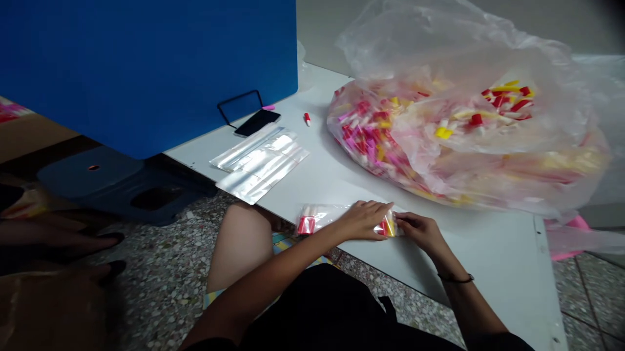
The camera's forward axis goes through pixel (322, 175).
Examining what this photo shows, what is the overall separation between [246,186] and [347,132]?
304mm

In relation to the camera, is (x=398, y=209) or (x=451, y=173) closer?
(x=451, y=173)

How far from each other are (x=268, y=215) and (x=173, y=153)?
0.334 meters

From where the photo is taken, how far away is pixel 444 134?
1.076ft

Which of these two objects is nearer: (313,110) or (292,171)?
(292,171)

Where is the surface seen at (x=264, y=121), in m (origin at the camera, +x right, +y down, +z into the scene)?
(-0.191, -0.234, 0.505)

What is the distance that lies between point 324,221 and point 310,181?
0.434 ft

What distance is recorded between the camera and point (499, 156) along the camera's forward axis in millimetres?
281

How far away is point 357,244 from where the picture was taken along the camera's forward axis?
328 mm

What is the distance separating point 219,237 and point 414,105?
586mm

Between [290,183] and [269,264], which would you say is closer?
[269,264]

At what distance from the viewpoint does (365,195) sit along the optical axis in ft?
1.297

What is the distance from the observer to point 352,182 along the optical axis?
1.350 feet

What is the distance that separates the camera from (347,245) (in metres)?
0.326

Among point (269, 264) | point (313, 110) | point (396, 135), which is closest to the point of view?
point (269, 264)

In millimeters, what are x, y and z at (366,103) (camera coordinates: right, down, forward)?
(112, -237, 386)

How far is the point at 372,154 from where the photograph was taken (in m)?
0.377

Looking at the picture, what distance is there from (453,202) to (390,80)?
45.5cm

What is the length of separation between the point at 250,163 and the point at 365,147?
283 millimetres

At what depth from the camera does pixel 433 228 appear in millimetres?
292

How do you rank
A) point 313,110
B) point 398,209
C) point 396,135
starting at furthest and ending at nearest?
point 313,110
point 398,209
point 396,135

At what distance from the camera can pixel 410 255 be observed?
1.072 feet

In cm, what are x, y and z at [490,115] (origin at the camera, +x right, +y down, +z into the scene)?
(37.4, -17.5, 34.0)
